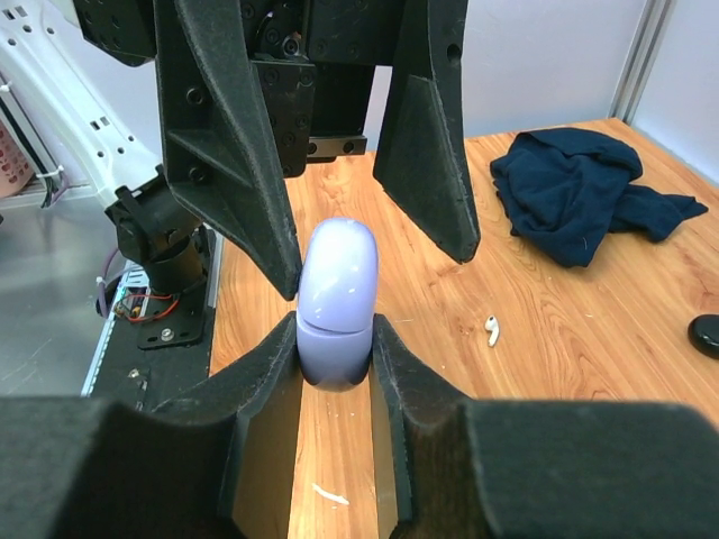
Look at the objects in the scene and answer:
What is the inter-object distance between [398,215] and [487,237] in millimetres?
128

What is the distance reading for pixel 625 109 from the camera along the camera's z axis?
799 millimetres

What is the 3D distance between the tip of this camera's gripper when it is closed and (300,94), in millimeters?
94

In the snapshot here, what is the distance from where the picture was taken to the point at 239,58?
0.130 m

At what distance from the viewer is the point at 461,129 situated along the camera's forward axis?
6.58 inches

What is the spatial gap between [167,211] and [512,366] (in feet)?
1.242

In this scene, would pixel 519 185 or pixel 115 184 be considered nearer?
pixel 115 184

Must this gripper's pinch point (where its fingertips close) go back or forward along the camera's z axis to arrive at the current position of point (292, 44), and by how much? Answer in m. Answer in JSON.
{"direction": "forward", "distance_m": 0.024}

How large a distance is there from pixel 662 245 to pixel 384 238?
0.348 meters

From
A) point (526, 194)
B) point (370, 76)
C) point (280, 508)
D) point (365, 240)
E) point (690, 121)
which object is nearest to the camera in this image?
point (280, 508)

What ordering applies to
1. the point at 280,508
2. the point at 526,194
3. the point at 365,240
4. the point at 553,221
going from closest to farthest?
the point at 280,508
the point at 365,240
the point at 553,221
the point at 526,194

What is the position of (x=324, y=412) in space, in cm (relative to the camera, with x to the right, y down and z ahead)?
(-3.0, 13.7, 40.9)

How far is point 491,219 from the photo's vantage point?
1.980 ft

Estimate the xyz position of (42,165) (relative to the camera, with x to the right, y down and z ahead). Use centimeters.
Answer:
(-51.9, -16.7, 71.5)

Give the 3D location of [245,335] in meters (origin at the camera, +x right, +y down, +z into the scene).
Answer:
(-0.123, 0.076, 0.484)

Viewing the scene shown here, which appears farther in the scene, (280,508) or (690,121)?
(690,121)

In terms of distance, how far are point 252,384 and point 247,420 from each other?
2.0 cm

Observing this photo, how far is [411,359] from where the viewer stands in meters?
0.102

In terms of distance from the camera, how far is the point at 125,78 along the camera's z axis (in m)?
0.659

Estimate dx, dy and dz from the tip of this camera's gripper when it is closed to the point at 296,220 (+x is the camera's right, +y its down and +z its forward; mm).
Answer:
(-81, -86, 485)

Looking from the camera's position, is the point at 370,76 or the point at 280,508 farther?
the point at 370,76

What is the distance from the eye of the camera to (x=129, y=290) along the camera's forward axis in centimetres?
54.5

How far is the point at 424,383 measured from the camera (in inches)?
3.43

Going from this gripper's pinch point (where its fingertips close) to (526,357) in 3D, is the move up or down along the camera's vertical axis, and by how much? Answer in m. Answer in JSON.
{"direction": "down", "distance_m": 0.072}

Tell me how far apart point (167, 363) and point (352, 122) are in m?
0.362

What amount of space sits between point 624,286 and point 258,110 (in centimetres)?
50.1

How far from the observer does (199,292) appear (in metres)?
0.524
